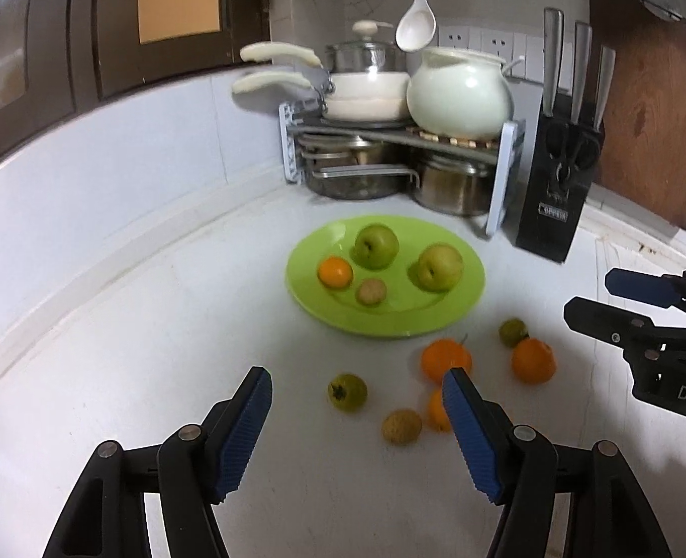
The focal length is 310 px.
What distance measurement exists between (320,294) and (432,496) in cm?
21.4

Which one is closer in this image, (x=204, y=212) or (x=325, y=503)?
(x=325, y=503)

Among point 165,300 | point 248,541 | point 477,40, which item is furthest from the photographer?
point 477,40

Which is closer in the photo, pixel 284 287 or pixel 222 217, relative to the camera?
pixel 284 287

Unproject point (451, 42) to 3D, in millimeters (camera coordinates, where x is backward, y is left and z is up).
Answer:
(-433, -196, 451)

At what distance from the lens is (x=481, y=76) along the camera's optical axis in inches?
11.86

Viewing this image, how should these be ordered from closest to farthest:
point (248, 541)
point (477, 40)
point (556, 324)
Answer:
point (248, 541) → point (556, 324) → point (477, 40)

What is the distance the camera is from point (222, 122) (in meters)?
0.451

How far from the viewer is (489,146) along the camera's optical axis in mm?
363

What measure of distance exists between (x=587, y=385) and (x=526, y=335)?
0.084 meters

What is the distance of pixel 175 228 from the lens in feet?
1.467

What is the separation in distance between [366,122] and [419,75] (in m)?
0.126

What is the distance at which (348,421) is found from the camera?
0.217 m

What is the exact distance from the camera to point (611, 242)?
0.410m

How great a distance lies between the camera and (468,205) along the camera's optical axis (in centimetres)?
45.3

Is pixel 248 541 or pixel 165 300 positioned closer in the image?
pixel 248 541

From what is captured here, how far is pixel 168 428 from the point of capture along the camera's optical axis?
0.684 feet

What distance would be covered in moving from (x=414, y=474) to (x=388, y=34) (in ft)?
1.988

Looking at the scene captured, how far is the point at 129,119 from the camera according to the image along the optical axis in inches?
12.72

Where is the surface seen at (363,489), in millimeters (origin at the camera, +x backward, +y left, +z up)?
(-173, -12, -141)

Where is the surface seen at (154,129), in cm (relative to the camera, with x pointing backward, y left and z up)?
(-36.3, 28.5, 22.7)

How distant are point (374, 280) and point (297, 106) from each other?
40.3 cm

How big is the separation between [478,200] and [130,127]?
54.3 centimetres
